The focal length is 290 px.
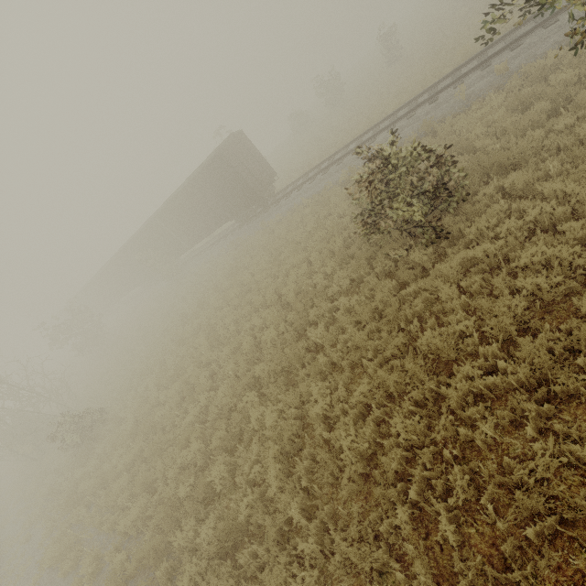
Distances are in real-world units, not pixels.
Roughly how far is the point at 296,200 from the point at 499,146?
36.9 feet

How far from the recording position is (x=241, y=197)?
64.6 ft

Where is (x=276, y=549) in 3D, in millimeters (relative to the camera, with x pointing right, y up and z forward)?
(-253, -4047, 4617)

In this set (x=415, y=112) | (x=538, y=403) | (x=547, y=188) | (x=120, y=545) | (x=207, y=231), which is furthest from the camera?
(x=207, y=231)

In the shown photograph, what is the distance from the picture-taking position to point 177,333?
16016mm

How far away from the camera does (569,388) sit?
13.4 feet

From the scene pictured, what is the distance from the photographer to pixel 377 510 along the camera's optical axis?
15.6 feet

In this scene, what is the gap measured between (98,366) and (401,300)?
2648 cm

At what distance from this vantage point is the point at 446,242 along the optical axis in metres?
7.46

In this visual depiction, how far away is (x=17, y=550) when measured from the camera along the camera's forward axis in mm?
12031

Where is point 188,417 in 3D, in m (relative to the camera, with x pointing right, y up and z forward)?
(-3.43, -4.09, 9.59)

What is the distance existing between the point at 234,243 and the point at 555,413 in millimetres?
19628

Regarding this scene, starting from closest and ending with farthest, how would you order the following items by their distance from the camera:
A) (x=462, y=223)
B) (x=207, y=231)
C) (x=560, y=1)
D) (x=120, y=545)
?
1. (x=560, y=1)
2. (x=462, y=223)
3. (x=120, y=545)
4. (x=207, y=231)

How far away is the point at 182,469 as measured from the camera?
8500 millimetres

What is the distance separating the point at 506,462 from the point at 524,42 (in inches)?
593

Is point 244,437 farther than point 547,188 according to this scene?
Yes

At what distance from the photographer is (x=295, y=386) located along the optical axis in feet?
26.0

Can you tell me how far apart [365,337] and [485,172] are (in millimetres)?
5966

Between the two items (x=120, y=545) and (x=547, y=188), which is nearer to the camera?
(x=547, y=188)

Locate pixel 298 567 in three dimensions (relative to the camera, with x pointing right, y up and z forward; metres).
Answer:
(0.09, -4.33, 4.62)

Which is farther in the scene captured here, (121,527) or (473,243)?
(121,527)
